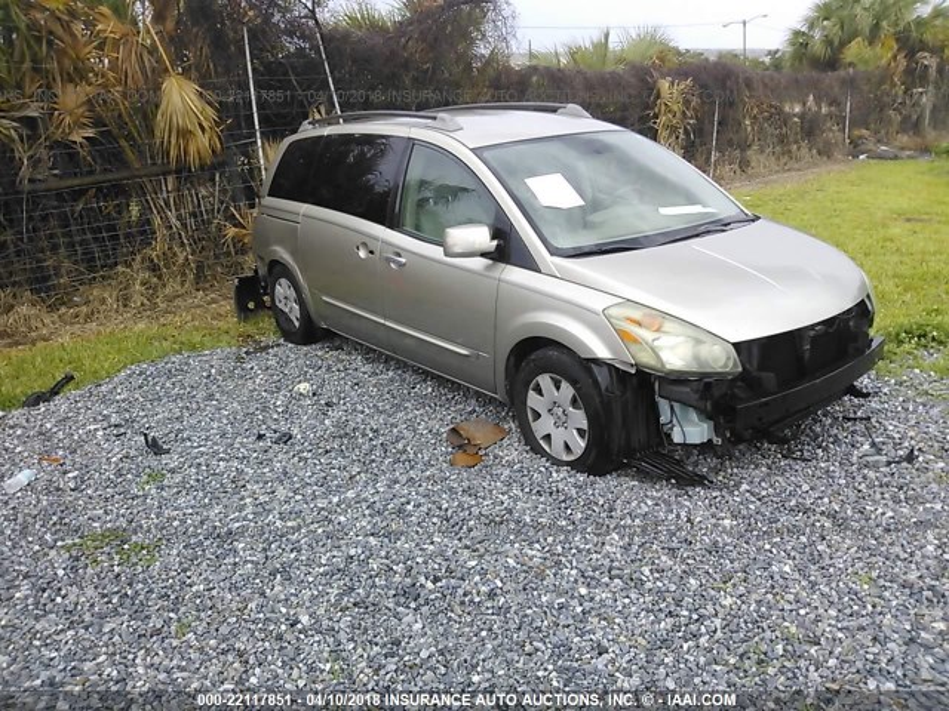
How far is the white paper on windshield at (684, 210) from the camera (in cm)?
468.4
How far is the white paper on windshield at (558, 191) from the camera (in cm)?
446.5
